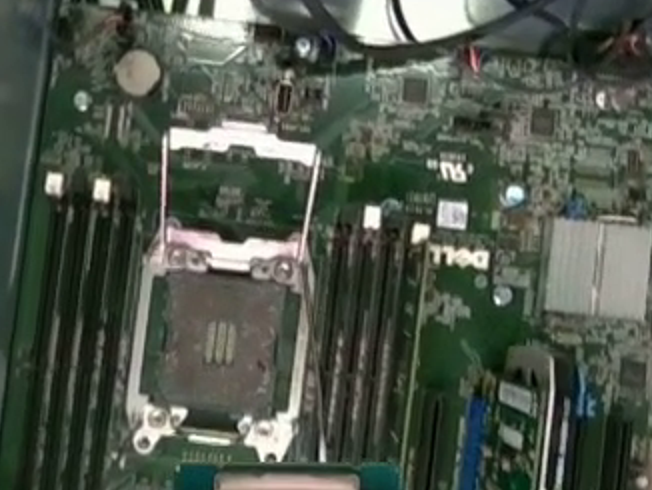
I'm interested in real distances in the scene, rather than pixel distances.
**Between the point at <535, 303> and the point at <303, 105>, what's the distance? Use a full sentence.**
Going straight from the point at <535, 303> to the point at <303, 105> covers 13.5 cm.

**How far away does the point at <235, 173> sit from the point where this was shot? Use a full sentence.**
The distance from the camera to the point at <235, 173> comes out to 35.0 cm.

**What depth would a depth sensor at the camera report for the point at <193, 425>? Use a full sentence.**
From the viewpoint of this photo, the point at <193, 425> is 34.2 cm away.

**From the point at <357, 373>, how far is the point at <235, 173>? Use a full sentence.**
In the real scene, the point at <357, 373> and the point at <235, 173> are separated by 10.3 cm, point to point.

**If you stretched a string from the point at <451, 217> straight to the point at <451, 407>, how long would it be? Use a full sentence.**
The segment joining the point at <451, 217> and the point at <451, 407> has a length of 8.4 cm.

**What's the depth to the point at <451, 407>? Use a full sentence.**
The distance from the camera to the point at <451, 407> is 35.6 cm.

